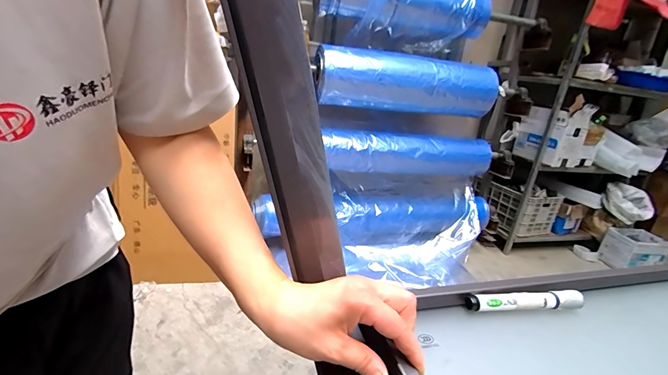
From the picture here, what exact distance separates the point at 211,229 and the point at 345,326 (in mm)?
136

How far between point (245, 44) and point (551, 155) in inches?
91.47

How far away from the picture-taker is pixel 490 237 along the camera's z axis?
7.948 ft

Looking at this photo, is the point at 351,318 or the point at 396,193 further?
the point at 396,193

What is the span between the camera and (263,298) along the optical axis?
0.854 feet

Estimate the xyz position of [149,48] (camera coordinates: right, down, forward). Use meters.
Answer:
(-0.130, -0.098, 0.236)

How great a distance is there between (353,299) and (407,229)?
1.85 m

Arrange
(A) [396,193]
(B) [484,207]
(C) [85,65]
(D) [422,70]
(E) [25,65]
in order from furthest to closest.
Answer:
(B) [484,207], (A) [396,193], (D) [422,70], (C) [85,65], (E) [25,65]

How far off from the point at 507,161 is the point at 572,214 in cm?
66.9

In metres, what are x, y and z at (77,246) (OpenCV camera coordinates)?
(-0.290, 0.067, 0.379)

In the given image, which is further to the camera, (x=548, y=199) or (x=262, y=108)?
(x=548, y=199)

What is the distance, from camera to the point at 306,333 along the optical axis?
0.808 ft

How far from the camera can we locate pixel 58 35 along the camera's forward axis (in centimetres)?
18.1

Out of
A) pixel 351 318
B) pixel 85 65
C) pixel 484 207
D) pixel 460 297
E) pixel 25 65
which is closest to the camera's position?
pixel 25 65

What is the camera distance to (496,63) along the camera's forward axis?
2403mm

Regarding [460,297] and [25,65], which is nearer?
[25,65]

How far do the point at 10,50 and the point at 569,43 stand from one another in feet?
8.70

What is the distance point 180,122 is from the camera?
0.948 feet

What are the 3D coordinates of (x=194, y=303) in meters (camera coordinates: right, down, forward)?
(-0.624, 0.519, 1.502)

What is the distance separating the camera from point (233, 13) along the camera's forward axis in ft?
0.69

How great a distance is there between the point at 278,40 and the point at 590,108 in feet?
7.97

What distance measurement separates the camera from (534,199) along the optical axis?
2.26 meters

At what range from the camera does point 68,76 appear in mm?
196
